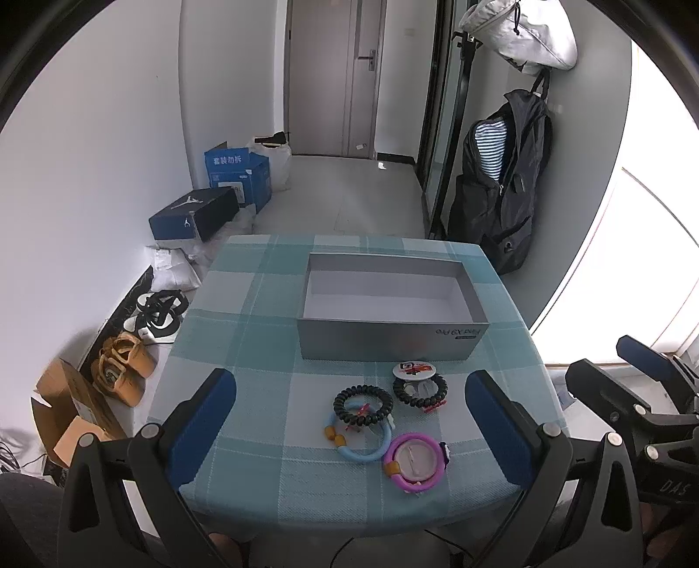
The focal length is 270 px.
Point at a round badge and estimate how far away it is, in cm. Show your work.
Pixel: (411, 369)
Edge pixels: (392, 371), (436, 371)
Apparent size = 436 - 392 = 44 px
True size ~ 4.2 cm
Distance from the camera = focal length * true size / apparent size = 270 * 4.2 / 44 = 25.8 cm
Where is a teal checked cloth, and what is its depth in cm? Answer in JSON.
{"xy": [270, 472], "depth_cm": 18.5}
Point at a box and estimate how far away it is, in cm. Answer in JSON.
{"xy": [365, 306], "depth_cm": 32.4}
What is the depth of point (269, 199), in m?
1.505
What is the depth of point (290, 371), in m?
0.259
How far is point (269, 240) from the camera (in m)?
0.416
